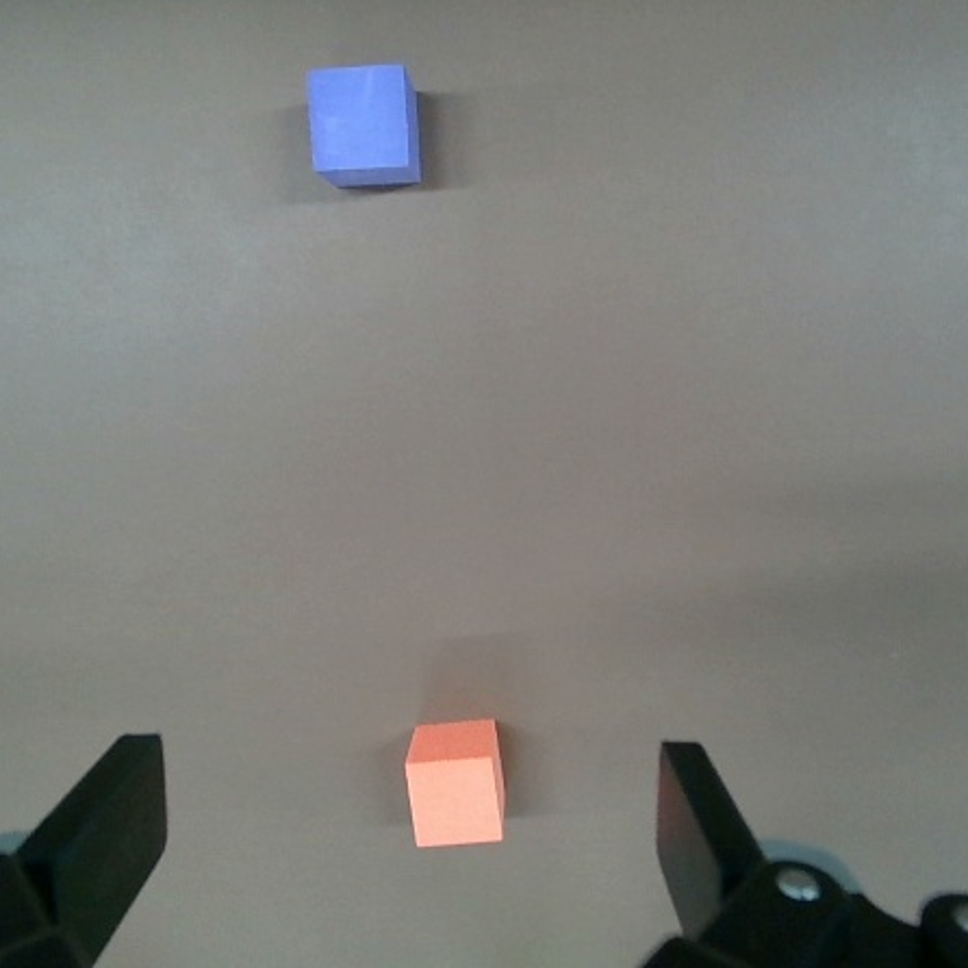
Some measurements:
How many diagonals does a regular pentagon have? A regular pentagon has five diagonals.
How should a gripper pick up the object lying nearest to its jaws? Centre the jaws around it and close them gently on two opposite flat sides.
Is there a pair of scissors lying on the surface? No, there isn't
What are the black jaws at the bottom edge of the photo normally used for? Gripping and picking up objects
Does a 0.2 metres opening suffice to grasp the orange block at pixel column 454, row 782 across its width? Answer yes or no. yes
